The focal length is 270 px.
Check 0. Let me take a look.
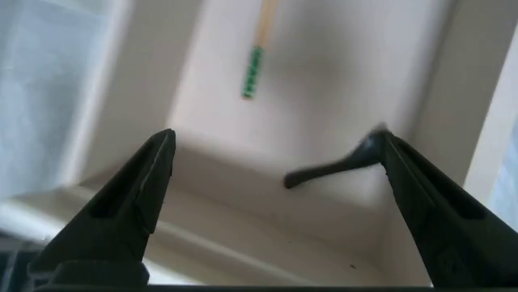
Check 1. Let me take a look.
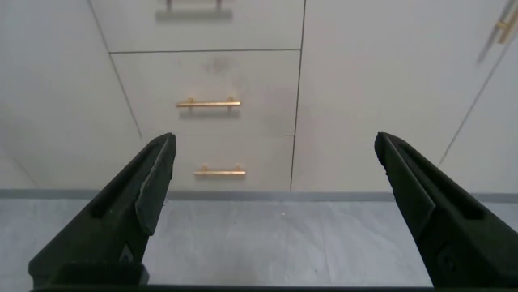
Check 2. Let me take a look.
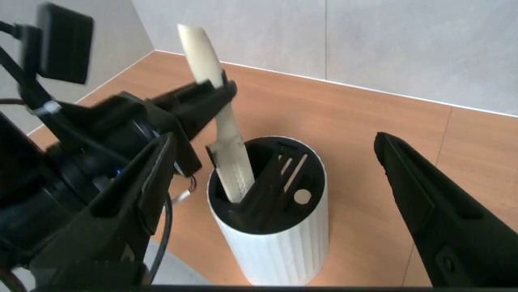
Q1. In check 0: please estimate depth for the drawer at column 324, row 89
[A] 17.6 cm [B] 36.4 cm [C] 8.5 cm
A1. B

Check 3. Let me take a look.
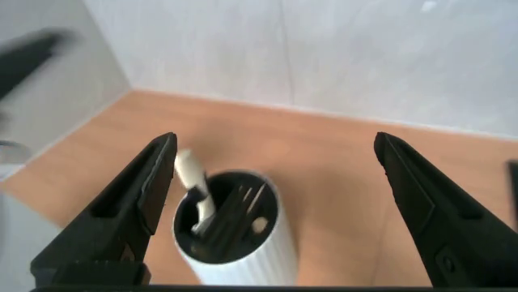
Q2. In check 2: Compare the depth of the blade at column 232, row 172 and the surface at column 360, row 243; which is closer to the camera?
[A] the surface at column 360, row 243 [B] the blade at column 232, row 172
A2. B

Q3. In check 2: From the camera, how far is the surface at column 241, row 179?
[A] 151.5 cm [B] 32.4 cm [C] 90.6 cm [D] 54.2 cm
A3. B

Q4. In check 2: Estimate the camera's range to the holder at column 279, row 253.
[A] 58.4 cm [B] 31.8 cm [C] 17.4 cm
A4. B

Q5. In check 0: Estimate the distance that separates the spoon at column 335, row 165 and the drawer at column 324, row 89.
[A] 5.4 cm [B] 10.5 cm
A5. B

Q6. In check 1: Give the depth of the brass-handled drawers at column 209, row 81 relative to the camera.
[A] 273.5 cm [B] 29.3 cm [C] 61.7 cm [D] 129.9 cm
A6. C

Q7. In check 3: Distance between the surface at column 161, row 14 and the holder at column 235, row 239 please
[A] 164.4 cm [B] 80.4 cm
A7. B

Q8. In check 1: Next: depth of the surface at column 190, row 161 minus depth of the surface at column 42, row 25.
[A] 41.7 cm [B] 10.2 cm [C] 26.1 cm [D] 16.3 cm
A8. C

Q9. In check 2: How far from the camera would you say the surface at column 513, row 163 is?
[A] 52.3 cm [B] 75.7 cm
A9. A

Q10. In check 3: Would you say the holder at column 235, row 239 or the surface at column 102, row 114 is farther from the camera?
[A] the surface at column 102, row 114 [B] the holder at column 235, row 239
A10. A

